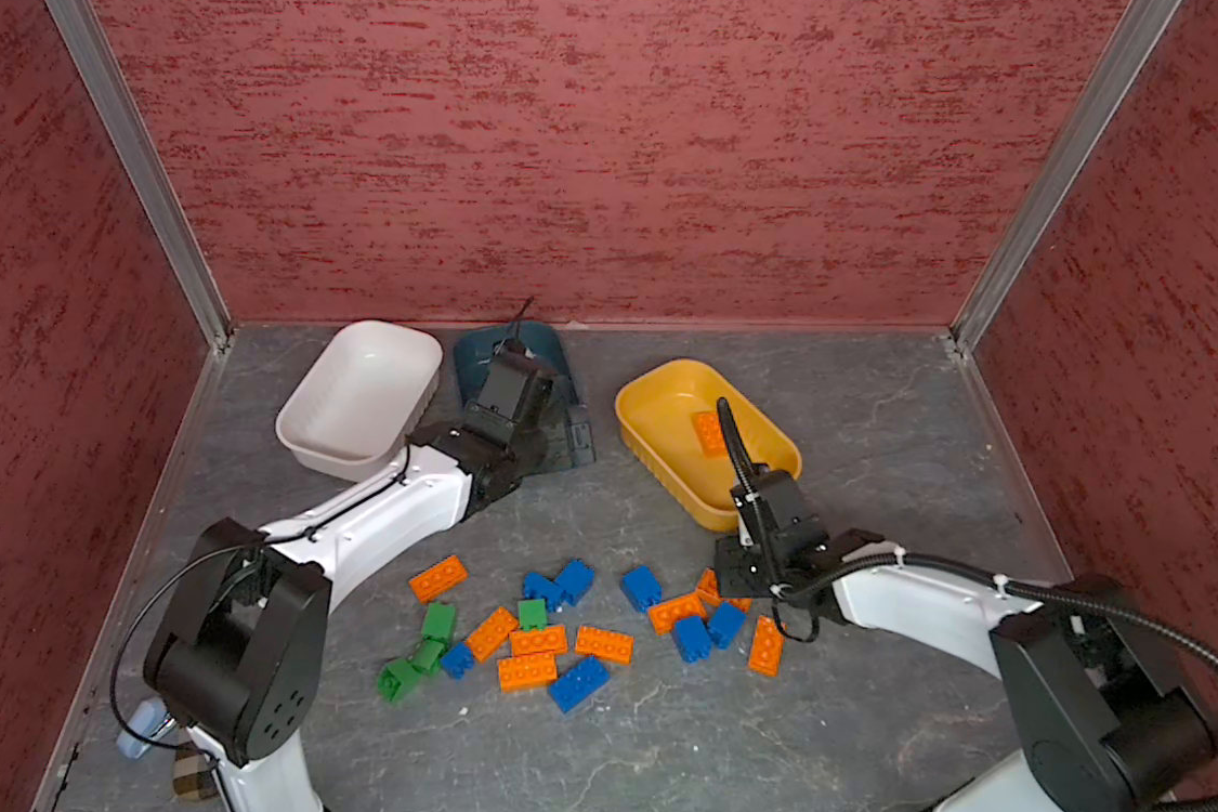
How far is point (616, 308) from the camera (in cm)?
124.4
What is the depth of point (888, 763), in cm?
83.4
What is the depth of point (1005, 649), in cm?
48.6
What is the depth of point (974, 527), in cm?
101.7
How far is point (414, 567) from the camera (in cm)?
97.9
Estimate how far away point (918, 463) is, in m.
1.082
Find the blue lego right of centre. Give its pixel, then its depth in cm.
(641, 584), 97.4 cm
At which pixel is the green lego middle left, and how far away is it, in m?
(422, 659), 0.891 m
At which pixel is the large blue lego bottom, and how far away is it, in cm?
(572, 691), 86.6 cm
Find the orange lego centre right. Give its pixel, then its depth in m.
(617, 649), 0.902 m
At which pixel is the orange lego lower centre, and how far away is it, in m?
(514, 676), 0.873 m
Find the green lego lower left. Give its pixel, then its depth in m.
(396, 677), 0.863 m
